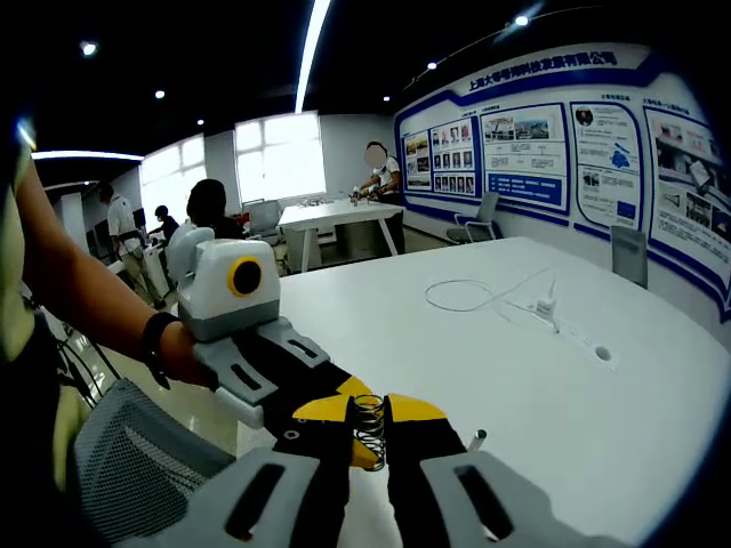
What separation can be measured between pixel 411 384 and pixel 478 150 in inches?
119.90

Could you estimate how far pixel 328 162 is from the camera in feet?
13.546

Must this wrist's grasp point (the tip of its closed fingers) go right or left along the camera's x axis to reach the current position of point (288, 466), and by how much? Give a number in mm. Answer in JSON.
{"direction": "left", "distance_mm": 26}

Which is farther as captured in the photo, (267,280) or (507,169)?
(507,169)

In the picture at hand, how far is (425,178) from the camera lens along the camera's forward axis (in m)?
3.772

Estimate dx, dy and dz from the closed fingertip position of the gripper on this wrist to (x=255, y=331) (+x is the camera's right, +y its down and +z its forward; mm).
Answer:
(-95, -23, 47)

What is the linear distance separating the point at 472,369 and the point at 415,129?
433.7cm

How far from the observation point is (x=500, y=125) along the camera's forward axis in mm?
1951

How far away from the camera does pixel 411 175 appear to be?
4141 millimetres

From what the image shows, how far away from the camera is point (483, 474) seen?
0.044 metres

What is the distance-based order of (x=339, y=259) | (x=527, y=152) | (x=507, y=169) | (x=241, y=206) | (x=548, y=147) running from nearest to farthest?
(x=548, y=147), (x=527, y=152), (x=507, y=169), (x=339, y=259), (x=241, y=206)

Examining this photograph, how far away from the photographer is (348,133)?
4.025 meters

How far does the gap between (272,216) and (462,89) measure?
317.6cm

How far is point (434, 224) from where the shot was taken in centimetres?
388.9

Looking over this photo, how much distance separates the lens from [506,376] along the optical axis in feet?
0.976

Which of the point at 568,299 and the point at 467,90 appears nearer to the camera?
the point at 568,299

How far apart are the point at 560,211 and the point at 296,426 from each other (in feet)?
8.163

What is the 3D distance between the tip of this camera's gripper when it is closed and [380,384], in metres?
0.211

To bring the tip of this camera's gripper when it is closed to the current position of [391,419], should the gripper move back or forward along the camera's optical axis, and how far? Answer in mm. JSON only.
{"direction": "back", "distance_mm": 46}

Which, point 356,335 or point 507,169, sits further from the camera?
point 507,169

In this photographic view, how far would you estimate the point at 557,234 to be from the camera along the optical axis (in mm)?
1746

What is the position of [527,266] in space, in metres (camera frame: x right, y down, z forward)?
(0.520, -0.052, 0.676)

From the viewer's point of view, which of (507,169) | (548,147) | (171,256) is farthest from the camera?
(507,169)

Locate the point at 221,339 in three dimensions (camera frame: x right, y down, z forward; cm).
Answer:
(-10.3, 4.0, 14.1)

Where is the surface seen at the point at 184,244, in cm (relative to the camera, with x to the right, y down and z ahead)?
(-12.6, -2.5, 12.7)

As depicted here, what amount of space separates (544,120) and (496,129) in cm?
68.7

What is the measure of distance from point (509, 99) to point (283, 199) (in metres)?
3.974
